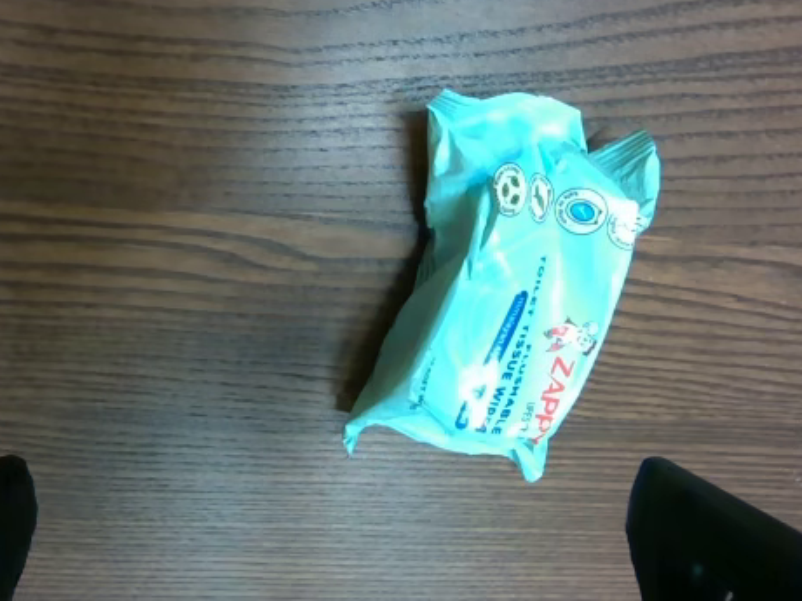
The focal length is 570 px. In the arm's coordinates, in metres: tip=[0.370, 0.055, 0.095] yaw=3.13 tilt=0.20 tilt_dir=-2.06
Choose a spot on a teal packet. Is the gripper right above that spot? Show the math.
Teal packet: pixel (541, 208)
Where the gripper would land: (290, 303)
Offset right in the picture: about 0.069 m
Offset up in the picture: about 0.038 m
Picture right, in the arm's axes = (cos(yaw), sin(yaw)) = (cos(3.13), sin(3.13)) = (-1.000, 0.012)
Picture up, in the arm's axes = (-sin(yaw), cos(yaw)) = (-0.012, -1.000)
Move = offset right * picture right + offset up * picture up = 0.069 * (-1.000, 0.012) + 0.038 * (-0.012, -1.000) = (-0.069, -0.037) m
Goal = tip + move = (0.370, 0.055) + (-0.069, -0.037) = (0.301, 0.018) m
Distance to move = sqrt((-0.069)^2 + (-0.037)^2) = 0.078 m
Lined up (within 0.02 m)? 0.078 >= 0.02, so no
